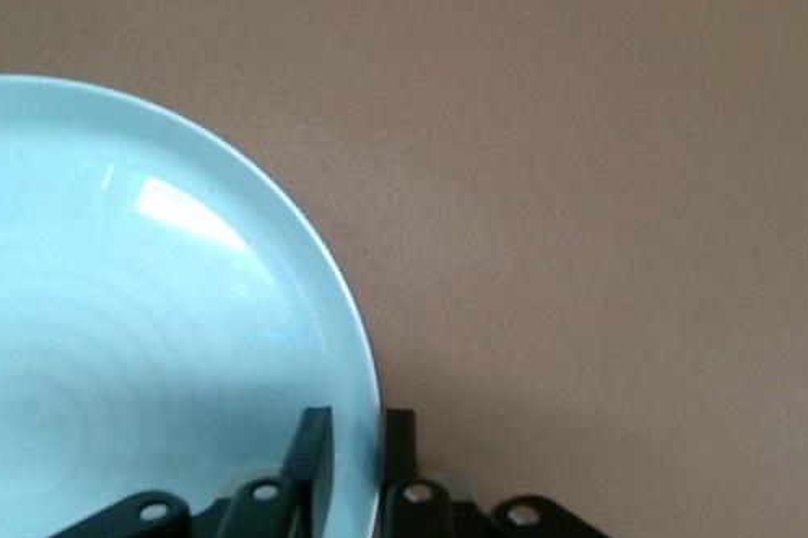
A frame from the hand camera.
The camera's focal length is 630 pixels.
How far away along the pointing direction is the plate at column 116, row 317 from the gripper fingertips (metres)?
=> roughly 0.007 metres
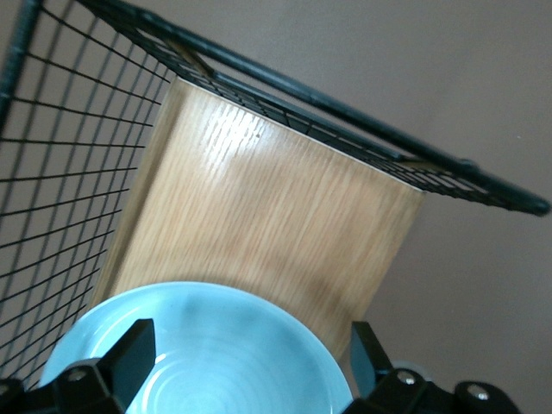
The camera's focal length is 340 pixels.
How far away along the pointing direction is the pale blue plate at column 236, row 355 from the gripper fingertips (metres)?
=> roughly 0.023 metres
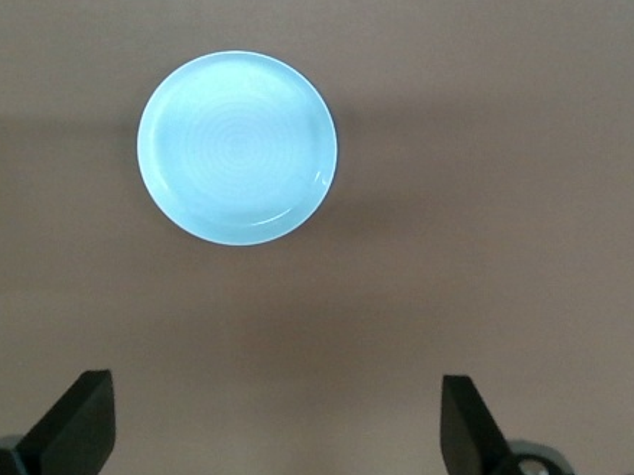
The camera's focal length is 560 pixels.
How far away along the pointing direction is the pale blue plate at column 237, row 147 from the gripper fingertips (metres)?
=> roughly 0.385 metres
